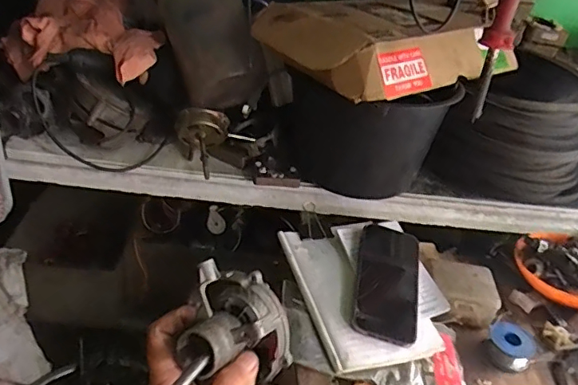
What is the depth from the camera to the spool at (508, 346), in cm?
65.0
